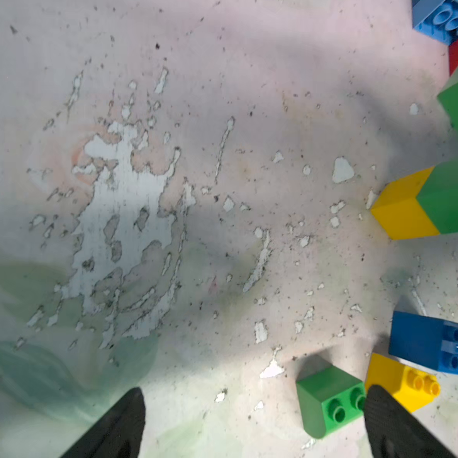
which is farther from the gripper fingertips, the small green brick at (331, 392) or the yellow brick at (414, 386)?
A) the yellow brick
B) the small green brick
A
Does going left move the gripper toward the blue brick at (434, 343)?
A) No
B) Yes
A
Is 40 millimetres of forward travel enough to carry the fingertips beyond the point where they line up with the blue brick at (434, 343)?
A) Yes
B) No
B
